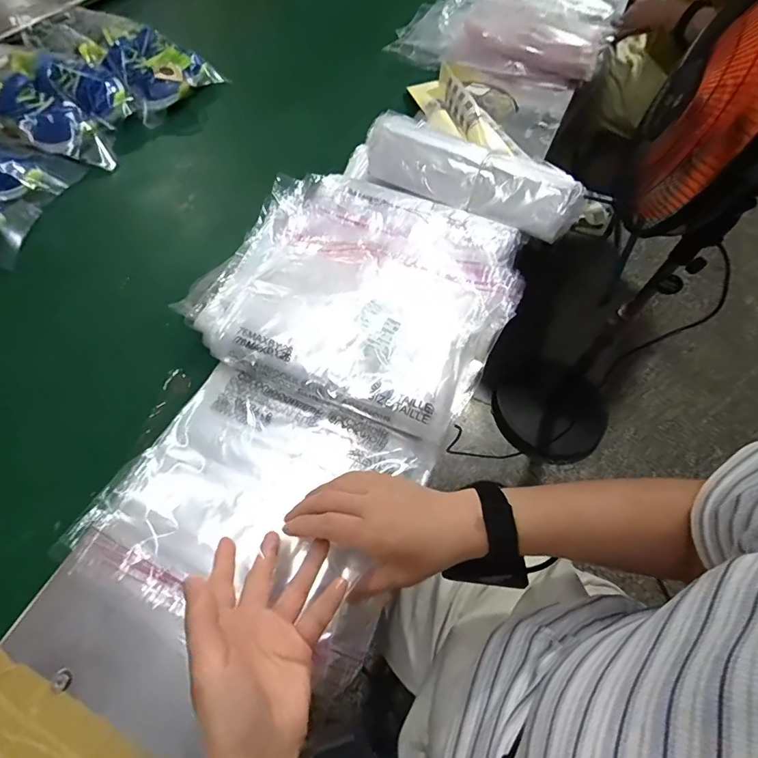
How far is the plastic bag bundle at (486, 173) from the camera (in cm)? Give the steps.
Edge pixels: (365, 138), (580, 213)
Physical size: about 29.7 cm
Size in the image = sqrt((580 - 365)^2 + (213 - 138)^2) = 228 px
Focal length: about 430 px
Distance from the camera = focal length * physical size / size in the image = 430 * 29.7 / 228 = 56.0 cm
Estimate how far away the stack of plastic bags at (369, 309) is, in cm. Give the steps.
Edge pixels: (174, 304), (467, 402)
Physical size: about 36.9 cm
Size in the image = sqrt((467 - 174)^2 + (402 - 304)^2) = 309 px
Distance from the camera = focal length * physical size / size in the image = 430 * 36.9 / 309 = 51.3 cm
